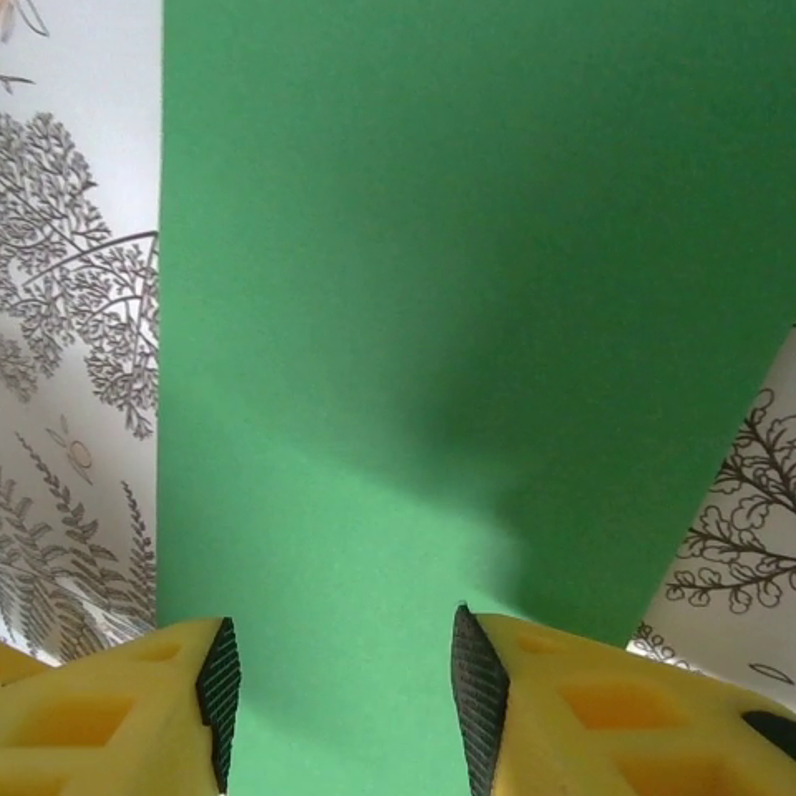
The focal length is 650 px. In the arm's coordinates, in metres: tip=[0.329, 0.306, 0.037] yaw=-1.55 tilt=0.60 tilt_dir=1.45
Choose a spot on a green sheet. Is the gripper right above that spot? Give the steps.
Green sheet: pixel (495, 247)
Where the gripper would land: (424, 562)
Error right in the picture ≈ 0.010 m
Error up in the picture ≈ 0.054 m
Picture right, in the arm's axes = (cos(yaw), sin(yaw)) = (cos(-1.55), sin(-1.55)) = (0.021, -1.000)
Picture up, in the arm's axes = (-sin(yaw), cos(yaw)) = (1.000, 0.021)
Move = error right × picture right + error up × picture up = 0.010 × (0.021, -1.000) + 0.054 × (1.000, 0.021) = (0.054, -0.009) m
New position = tip + move = (0.329, 0.306) + (0.054, -0.009) = (0.383, 0.297) m
Distance to move = √(0.054² + (-0.009)²) = 0.055 m
Lined up (within 0.02 m)? 0.055 ≥ 0.02, so no
